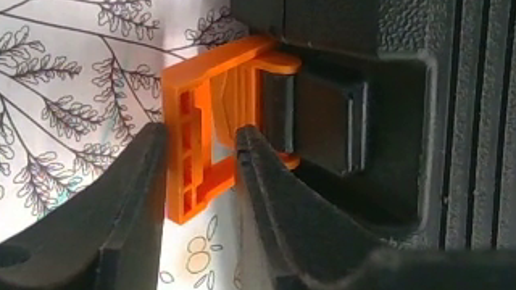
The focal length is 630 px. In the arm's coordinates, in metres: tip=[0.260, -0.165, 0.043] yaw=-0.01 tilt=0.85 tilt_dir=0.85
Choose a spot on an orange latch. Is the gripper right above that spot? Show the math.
Orange latch: pixel (213, 89)
Where the gripper would land: (197, 135)
Gap right in the image ≈ 0.009 m
Gap up in the image ≈ 0.008 m
Image right, in the arm's axes = (cos(yaw), sin(yaw)) = (cos(-0.01), sin(-0.01)) = (1.000, -0.010)
Image up, in the arm's axes = (-sin(yaw), cos(yaw)) = (0.010, 1.000)
Move = gap right × image right + gap up × image up = 0.009 × (1.000, -0.010) + 0.008 × (0.010, 1.000) = (0.009, 0.008) m
Goal = tip + move = (0.260, -0.165) + (0.009, 0.008) = (0.269, -0.157) m
Distance to move = √(0.009² + 0.008²) = 0.012 m
Lined up (within 0.02 m)? 0.012 < 0.02, so yes
